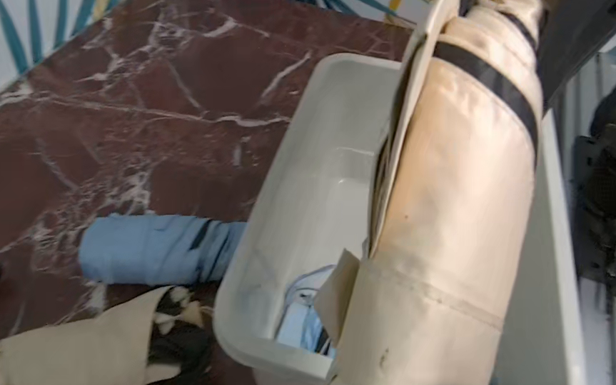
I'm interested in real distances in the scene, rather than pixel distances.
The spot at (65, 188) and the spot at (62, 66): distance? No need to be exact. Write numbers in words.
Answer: Twenty-three centimetres
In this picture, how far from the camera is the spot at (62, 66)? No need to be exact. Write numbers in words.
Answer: Sixty-eight centimetres
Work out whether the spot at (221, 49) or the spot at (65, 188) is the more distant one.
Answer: The spot at (221, 49)
